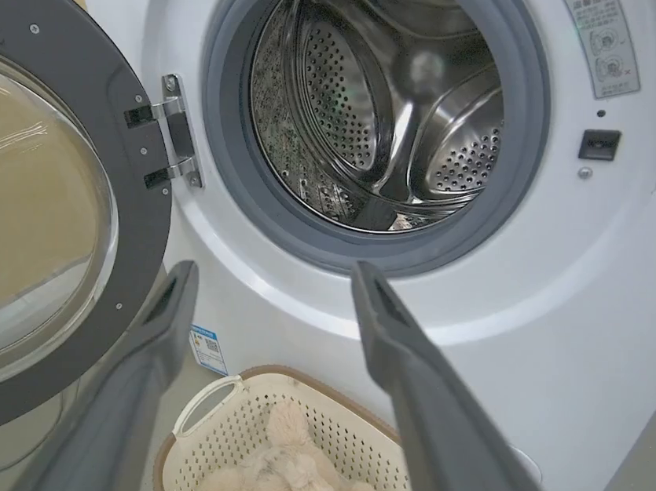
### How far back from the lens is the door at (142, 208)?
42.8 centimeters

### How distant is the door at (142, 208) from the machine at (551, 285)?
42.6 centimeters

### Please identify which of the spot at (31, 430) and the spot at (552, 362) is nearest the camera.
the spot at (552, 362)

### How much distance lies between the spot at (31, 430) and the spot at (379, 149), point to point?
86.2 centimeters

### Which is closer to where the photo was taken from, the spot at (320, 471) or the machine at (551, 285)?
the machine at (551, 285)

